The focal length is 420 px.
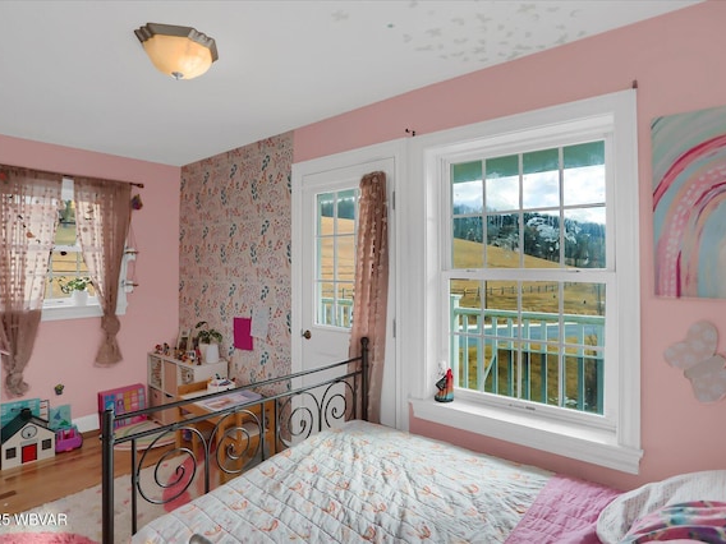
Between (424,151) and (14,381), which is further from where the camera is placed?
(14,381)

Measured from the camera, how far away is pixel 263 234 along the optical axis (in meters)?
3.43

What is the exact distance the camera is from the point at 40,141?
11.6 ft

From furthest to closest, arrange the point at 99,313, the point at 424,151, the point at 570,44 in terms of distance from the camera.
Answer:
the point at 99,313
the point at 424,151
the point at 570,44

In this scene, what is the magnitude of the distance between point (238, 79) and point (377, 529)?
227 cm

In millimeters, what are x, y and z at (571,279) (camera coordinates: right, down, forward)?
(1008, 34, 2020)

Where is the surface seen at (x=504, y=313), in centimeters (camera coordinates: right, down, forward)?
(77, 23, 228)

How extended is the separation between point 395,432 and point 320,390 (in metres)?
0.85

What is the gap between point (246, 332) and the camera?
3585mm

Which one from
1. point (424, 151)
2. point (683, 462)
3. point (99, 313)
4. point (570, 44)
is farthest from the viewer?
point (99, 313)

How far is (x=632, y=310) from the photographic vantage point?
1733mm

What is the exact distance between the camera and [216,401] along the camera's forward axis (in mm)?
3194

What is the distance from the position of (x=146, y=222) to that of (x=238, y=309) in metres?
1.41

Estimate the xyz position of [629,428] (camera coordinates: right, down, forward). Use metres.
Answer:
(1.11, 0.65, 1.74)

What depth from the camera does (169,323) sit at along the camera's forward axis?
4372mm

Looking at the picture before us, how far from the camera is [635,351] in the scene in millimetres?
1723

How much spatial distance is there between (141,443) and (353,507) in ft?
8.91

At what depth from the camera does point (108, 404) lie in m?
3.89

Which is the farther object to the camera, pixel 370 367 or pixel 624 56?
pixel 370 367

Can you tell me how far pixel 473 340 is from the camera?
94.5 inches

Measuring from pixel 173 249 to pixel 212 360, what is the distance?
4.49 feet

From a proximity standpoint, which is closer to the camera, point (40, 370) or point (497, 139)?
point (497, 139)

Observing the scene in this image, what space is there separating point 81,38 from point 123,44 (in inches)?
6.7
